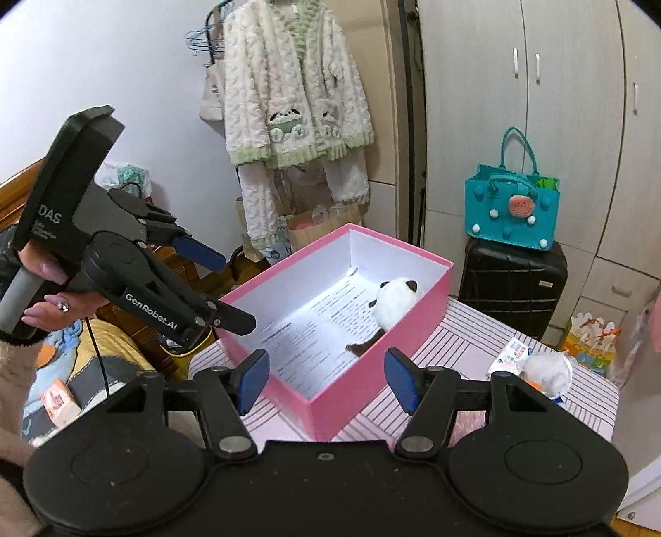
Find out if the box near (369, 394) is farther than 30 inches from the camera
No.
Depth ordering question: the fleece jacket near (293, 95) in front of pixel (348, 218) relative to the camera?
Yes.
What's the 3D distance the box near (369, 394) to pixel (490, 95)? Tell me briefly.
Roughly 37.6 inches in a straight line.
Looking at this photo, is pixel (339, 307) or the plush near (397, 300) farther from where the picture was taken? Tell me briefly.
Pixel (339, 307) is more distant.
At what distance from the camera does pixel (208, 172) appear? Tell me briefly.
I'd estimate 55.5 inches.
